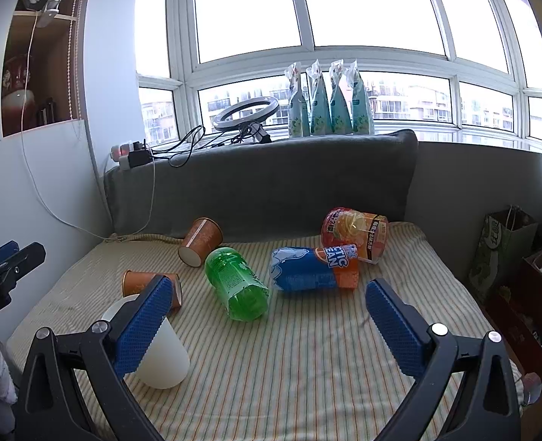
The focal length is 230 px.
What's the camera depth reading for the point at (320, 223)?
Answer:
The point at (320, 223) appears at a camera distance of 0.533 metres.
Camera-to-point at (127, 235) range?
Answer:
The distance from the camera to the point at (127, 235) is 0.603 metres.
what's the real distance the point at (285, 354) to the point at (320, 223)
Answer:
Taking depth into account, the point at (285, 354) and the point at (320, 223) are 0.341 metres apart.
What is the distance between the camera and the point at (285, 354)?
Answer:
From where the picture was taken, the point at (285, 354) is about 0.240 metres away.
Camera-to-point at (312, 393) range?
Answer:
Looking through the camera, the point at (312, 393) is about 0.187 metres away.
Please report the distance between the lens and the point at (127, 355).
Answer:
The depth at the point at (127, 355) is 0.062 metres.
